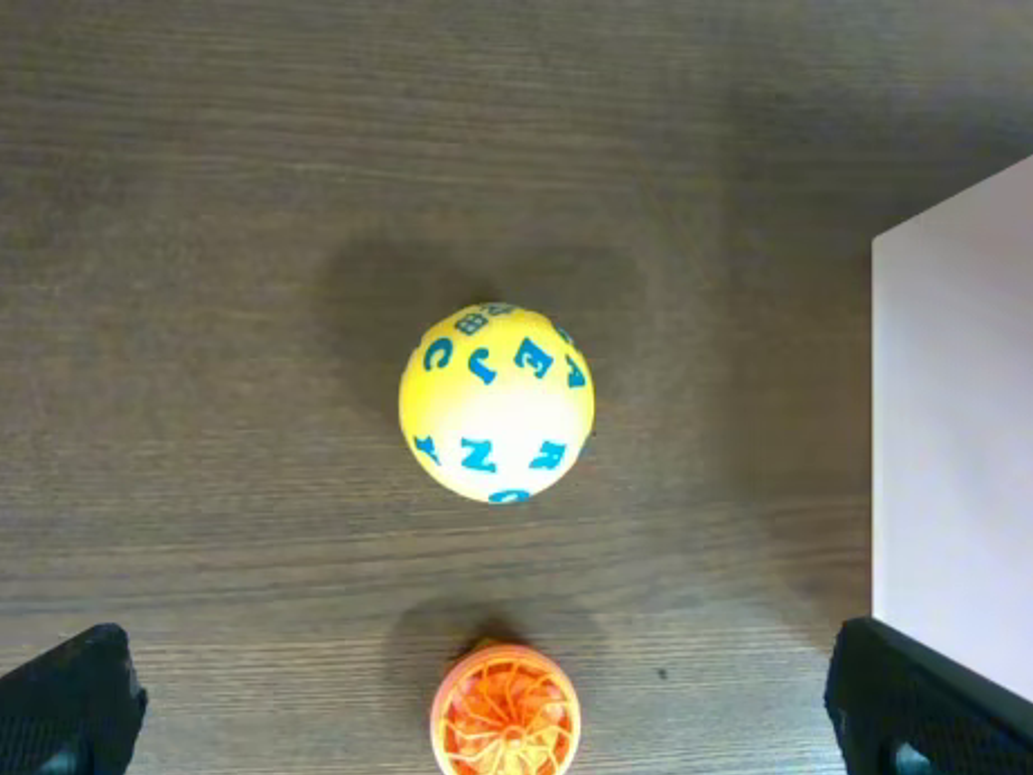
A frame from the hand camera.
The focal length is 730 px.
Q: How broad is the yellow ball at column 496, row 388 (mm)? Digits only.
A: 62
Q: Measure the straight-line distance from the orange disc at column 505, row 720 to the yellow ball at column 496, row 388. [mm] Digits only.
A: 114
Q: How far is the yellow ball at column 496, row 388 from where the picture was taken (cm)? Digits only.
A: 22
